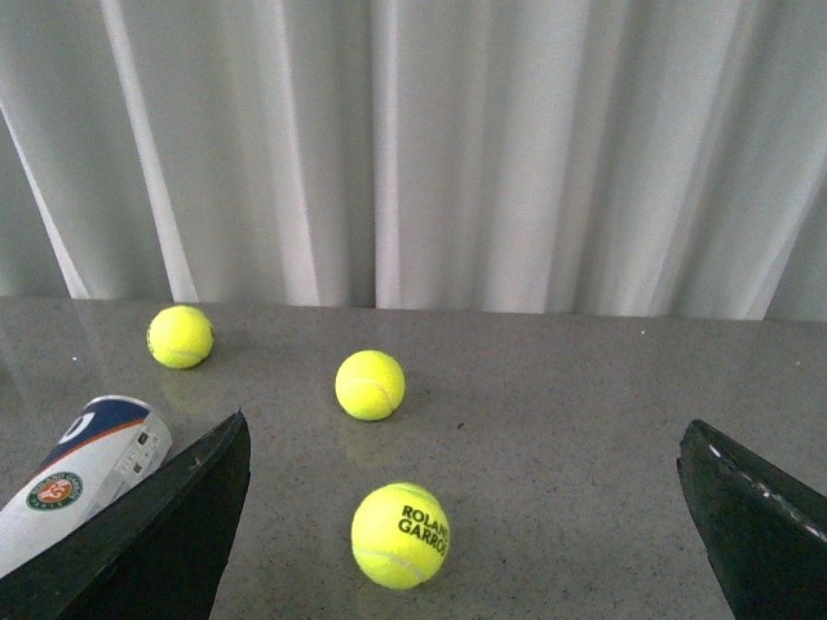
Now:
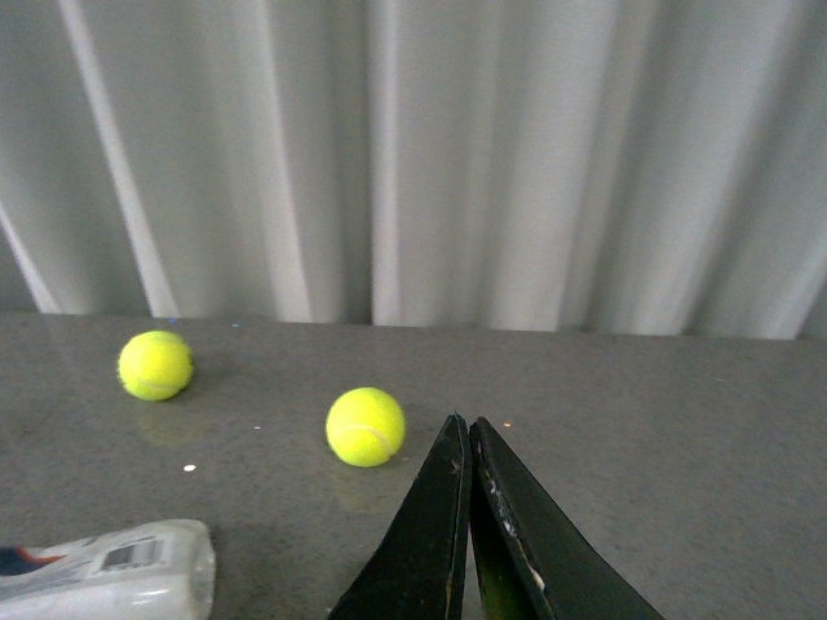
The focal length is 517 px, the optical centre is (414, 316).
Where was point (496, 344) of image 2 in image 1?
[489, 323]
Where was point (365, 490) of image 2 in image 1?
[369, 439]
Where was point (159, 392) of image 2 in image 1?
[184, 359]
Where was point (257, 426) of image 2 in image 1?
[272, 390]
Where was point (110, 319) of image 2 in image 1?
[135, 303]
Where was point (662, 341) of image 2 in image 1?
[641, 321]
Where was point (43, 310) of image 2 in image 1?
[73, 296]
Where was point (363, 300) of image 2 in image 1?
[367, 285]
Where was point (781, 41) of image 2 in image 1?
[732, 48]
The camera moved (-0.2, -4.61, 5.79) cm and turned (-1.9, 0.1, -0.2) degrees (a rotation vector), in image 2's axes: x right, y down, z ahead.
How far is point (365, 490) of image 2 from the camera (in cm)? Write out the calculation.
Same point in image 1: (369, 439)
Lens distortion: small
Corrected for the turn = (369, 439) rotated by (1.9, -0.1, 0.2) degrees = (368, 421)
Shift in y = 421 - 490 = -69 px
Pixels from centre = 421 - 316 = 105 px
Depth = (focal length × move down - pixels from centre × move ahead) / shift = (517 × (-4.61) - 105 × 5.79) / (-69) = (-2383.37 - 607.95) / (-69) = -2991.32 / (-69) = 43.4 cm
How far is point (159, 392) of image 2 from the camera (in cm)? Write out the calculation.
Same point in image 1: (184, 359)
Lens distortion: small
Corrected for the turn = (184, 359) rotated by (1.9, -0.1, 0.2) degrees = (183, 341)
Shift in y = 341 - 392 = -51 px
Pixels from centre = 341 - 316 = 25 px
Depth = (focal length × move down - pixels from centre × move ahead) / shift = (517 × (-4.61) - 25 × 5.79) / (-51) = (-2383.37 - 144.75) / (-51) = -2528.12 / (-51) = 49.6 cm
